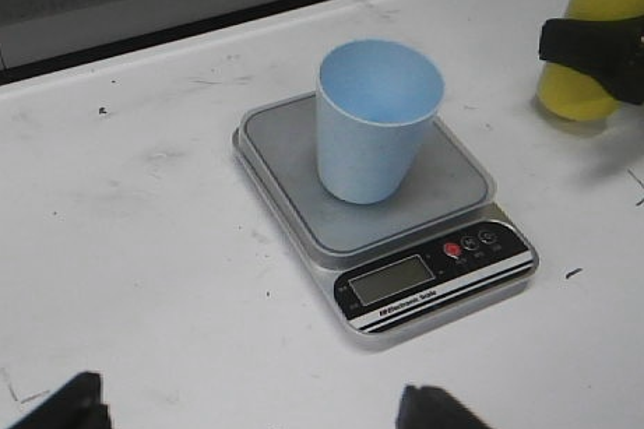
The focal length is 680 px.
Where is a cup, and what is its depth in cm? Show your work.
Position in the image: (380, 90)
Edge pixels: (379, 39), (379, 200)
Span in the image = 200 − 39 = 161 px
True span ≈ 9.9 cm
Distance from the camera = focal length × true span / span in the image = 680 × 9.9 / 161 = 41.8 cm
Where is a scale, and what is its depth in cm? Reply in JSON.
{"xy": [411, 262], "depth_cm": 44.8}
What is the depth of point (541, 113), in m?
0.576
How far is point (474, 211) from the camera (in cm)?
46.5
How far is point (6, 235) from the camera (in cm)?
47.2
